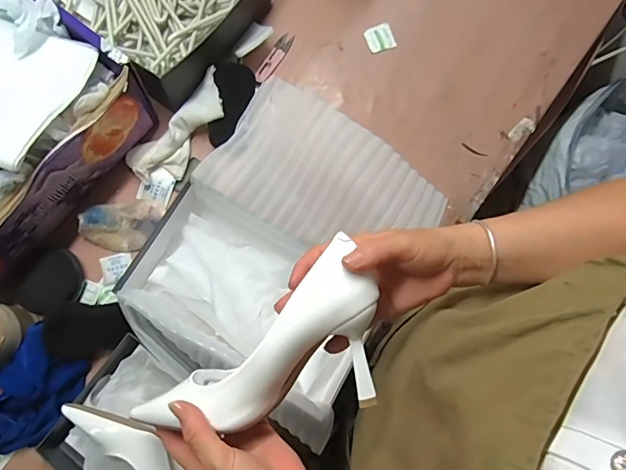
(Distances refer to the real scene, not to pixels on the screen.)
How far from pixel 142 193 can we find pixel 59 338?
228 mm

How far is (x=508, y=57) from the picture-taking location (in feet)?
2.34

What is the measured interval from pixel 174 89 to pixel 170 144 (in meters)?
0.08

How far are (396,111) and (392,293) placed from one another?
399mm

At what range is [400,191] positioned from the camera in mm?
529

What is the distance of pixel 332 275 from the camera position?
328 millimetres

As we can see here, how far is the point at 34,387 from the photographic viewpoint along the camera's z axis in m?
0.49

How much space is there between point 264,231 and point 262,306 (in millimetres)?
100

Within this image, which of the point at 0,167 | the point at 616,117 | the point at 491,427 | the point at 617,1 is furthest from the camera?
the point at 616,117

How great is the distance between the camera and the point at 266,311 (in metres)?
0.56

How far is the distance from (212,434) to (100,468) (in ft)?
0.96

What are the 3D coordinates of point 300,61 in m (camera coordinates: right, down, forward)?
(-0.021, -0.280, 0.688)

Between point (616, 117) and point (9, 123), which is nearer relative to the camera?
point (9, 123)

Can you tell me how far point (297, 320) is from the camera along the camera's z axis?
325 mm

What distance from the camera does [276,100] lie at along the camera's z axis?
550 millimetres

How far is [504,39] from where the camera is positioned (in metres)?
0.71

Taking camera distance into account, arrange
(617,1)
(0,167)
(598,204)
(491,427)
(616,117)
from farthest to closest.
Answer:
1. (616,117)
2. (617,1)
3. (0,167)
4. (598,204)
5. (491,427)

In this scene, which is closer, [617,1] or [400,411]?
[400,411]

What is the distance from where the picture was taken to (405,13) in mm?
716

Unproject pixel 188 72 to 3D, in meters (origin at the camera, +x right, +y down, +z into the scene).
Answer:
(-0.180, -0.234, 0.600)

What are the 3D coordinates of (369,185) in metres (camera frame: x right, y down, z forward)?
(0.067, -0.060, 0.524)

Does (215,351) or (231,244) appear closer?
(215,351)

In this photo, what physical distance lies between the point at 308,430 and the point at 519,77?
0.62 m
